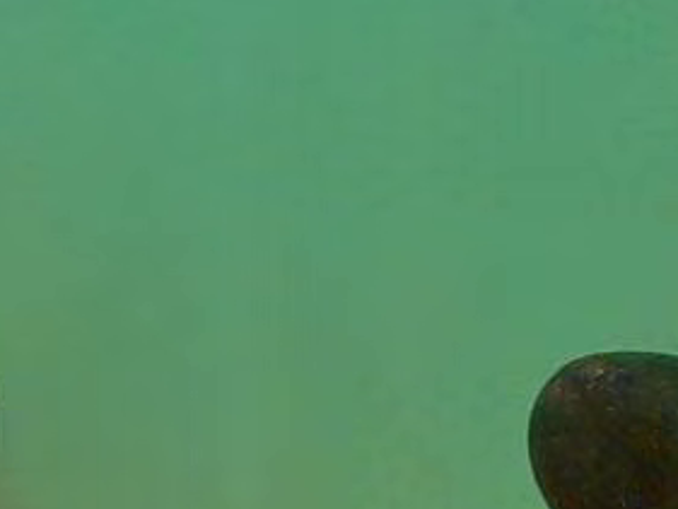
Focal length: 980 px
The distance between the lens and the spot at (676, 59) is 0.19 m.
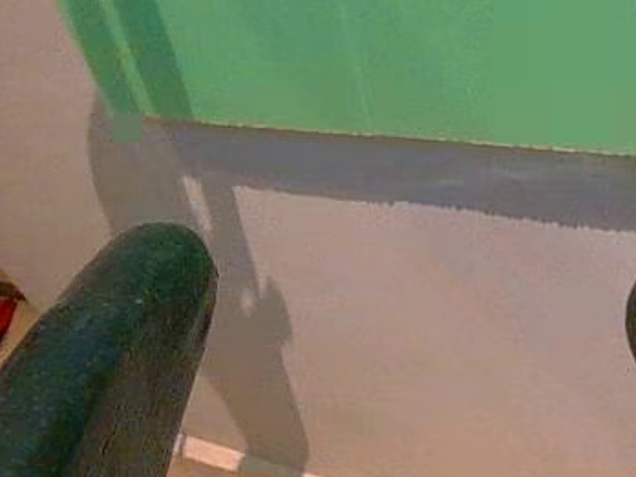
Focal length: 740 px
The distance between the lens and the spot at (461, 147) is 0.36 m.
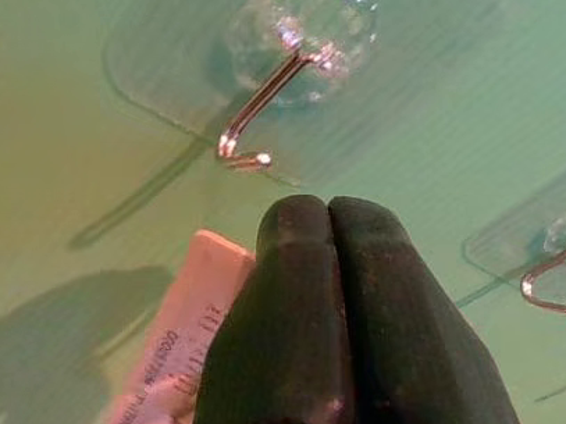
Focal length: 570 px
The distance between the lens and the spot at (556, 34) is 0.11 m.
